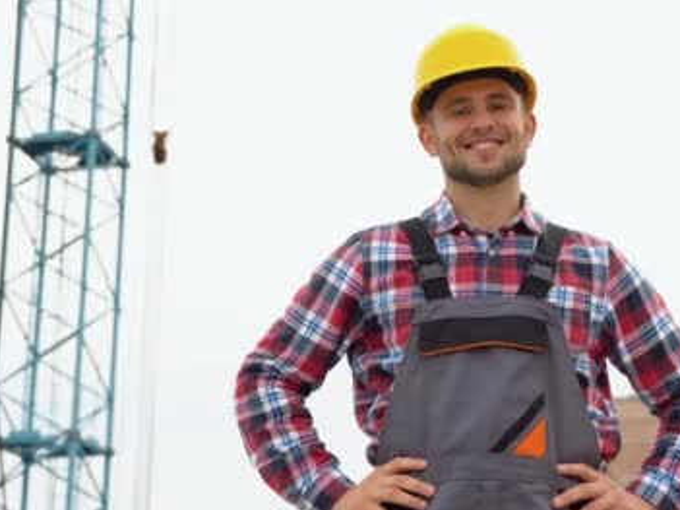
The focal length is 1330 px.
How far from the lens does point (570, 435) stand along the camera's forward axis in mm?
1995

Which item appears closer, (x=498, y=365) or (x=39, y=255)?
(x=498, y=365)

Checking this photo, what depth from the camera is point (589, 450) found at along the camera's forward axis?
6.57 feet

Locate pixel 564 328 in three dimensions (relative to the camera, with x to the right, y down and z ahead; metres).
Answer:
(0.36, 0.12, 2.12)

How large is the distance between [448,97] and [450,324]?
432mm

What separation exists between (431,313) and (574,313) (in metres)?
0.26

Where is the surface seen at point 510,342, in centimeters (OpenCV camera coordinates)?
(26, 13, 201)

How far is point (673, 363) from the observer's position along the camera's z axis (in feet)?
7.35

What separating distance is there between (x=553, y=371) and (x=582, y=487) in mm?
186

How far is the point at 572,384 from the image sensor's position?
2.03 m

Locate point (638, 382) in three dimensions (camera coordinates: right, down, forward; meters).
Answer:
(0.51, 0.22, 2.27)

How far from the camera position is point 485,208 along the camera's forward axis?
223cm

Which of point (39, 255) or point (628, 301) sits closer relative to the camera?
point (628, 301)

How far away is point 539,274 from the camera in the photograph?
2125mm

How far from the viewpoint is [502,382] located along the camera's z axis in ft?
6.51

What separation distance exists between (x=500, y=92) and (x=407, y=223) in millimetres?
273

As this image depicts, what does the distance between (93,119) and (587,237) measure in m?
24.7

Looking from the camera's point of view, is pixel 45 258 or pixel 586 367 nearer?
pixel 586 367

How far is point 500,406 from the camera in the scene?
197 cm

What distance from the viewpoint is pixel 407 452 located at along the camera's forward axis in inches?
78.5

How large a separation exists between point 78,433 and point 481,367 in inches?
935
